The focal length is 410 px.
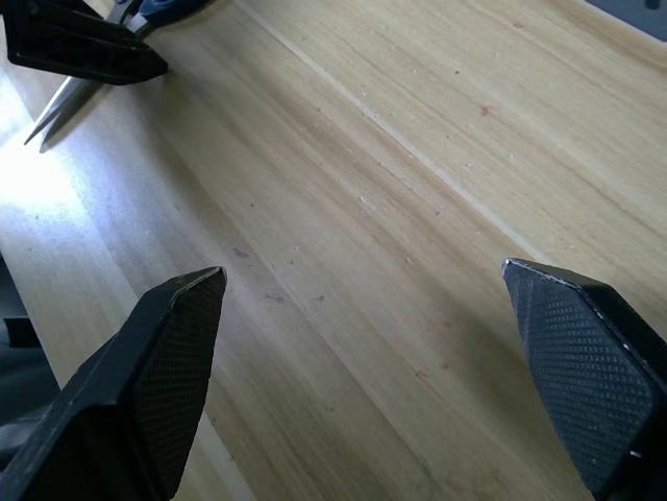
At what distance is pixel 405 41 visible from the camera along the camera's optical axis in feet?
0.604

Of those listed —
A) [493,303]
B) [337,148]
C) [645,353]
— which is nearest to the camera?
[645,353]

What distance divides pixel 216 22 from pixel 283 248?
0.144m

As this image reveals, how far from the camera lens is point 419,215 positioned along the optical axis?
0.155m

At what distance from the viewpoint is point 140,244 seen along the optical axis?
0.633 ft

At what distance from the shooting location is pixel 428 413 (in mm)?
133

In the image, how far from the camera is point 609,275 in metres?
0.131

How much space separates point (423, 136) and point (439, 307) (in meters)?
0.070

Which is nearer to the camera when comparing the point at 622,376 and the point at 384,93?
the point at 622,376

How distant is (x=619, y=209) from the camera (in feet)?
0.448

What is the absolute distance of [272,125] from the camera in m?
0.192

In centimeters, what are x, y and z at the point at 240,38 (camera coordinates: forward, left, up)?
(21.6, 4.6, 11.2)

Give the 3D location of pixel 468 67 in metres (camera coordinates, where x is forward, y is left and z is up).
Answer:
(0.171, -0.058, 0.076)

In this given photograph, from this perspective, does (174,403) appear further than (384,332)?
No

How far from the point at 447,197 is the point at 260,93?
0.107 meters

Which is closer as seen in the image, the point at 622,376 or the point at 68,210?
the point at 622,376

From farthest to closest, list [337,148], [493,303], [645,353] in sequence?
1. [337,148]
2. [493,303]
3. [645,353]

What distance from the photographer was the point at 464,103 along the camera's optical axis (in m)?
0.166

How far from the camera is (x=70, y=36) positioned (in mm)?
190

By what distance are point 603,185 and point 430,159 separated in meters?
0.060

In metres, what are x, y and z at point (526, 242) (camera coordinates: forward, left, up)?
(0.141, -0.068, 0.002)

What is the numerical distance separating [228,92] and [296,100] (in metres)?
0.039
